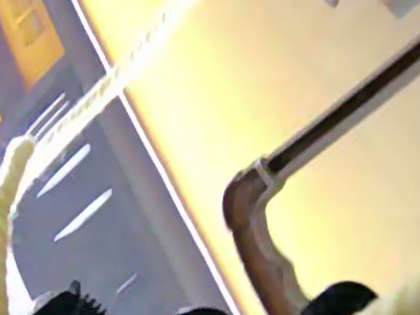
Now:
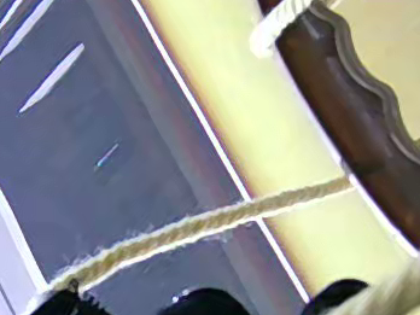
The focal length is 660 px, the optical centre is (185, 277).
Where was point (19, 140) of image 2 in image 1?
[53, 262]
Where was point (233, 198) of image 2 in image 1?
out of view
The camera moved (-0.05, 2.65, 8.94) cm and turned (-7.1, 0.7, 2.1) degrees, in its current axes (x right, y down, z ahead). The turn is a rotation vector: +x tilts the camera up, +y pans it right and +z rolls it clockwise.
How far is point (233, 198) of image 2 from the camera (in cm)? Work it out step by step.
Match in image 1: out of view, so can't triangulate
Depth by eye ≈ 45.3 cm
